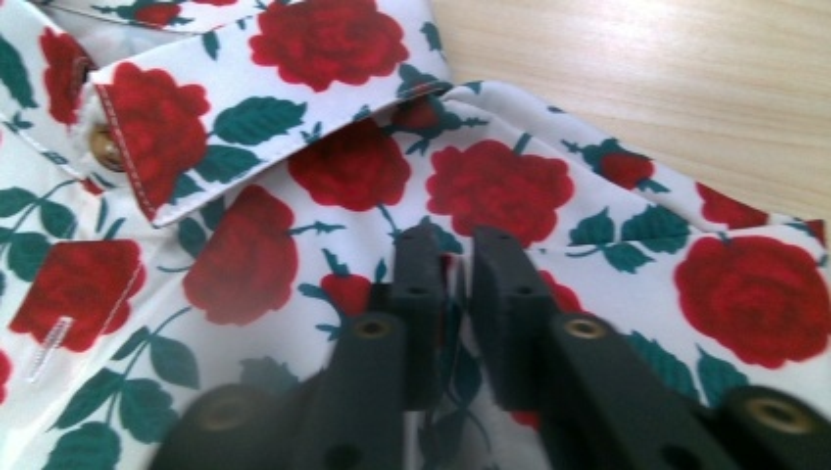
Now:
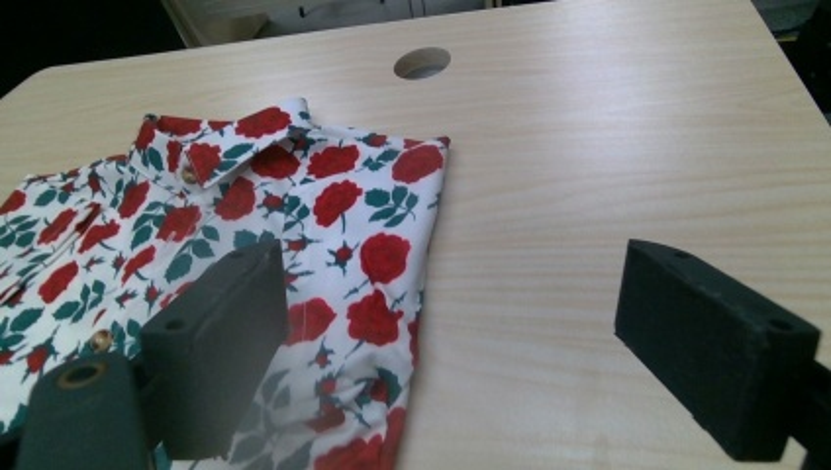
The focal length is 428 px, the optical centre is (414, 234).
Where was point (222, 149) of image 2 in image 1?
[213, 105]
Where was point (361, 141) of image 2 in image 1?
[580, 157]
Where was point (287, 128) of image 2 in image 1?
[397, 73]
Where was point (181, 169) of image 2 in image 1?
[87, 128]
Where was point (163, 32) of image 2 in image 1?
out of view
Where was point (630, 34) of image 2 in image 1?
out of view
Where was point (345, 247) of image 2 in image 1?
out of view
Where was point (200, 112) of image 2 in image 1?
out of view
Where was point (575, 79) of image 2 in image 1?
out of view
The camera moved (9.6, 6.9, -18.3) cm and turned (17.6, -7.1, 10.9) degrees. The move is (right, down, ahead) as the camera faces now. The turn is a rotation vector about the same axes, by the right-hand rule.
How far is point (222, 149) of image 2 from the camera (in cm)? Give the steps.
Match in image 1: (213, 105)
Lens distortion: small
With the camera's turn undone = (213, 105) rotated by (-17.6, 7.1, -10.9) degrees = (272, 274)
Shift in y = 274 - 149 = 125 px
Pixels from centre = 274 - 234 = 40 px
Depth = (focal length × move down - pixels from centre × move ahead) / shift = (428 × 6.9 - 40 × (-18.3)) / 125 = (2953.2 - (-732)) / 125 = 3685.2 / 125 = 29.5 cm
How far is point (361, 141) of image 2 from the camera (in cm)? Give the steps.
Match in image 1: (580, 157)
Lens distortion: small
With the camera's turn undone = (580, 157) rotated by (-17.6, 7.1, -10.9) degrees = (635, 252)
Shift in x = 635 - 361 = 274 px
Pixels from centre = 635 - 414 = 221 px
Depth = (focal length × move right - pixels from centre × move ahead) / shift = (428 × 9.6 - 221 × (-18.3)) / 274 = (4108.8 - (-4044.3)) / 274 = 8153.1 / 274 = 29.8 cm
